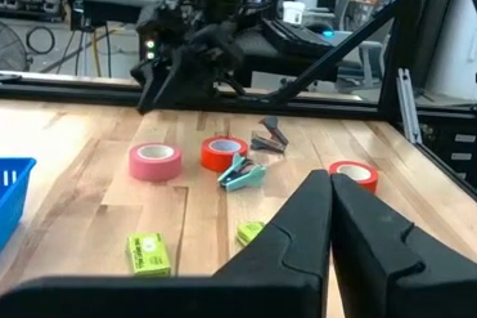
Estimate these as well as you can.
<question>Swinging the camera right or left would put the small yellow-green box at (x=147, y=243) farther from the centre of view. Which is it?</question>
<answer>right</answer>
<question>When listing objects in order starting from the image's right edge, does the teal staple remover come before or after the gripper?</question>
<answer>after</answer>
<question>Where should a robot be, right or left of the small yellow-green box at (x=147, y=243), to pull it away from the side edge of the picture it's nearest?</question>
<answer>right</answer>
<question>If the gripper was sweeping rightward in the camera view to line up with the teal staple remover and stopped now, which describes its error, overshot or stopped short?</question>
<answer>overshot</answer>
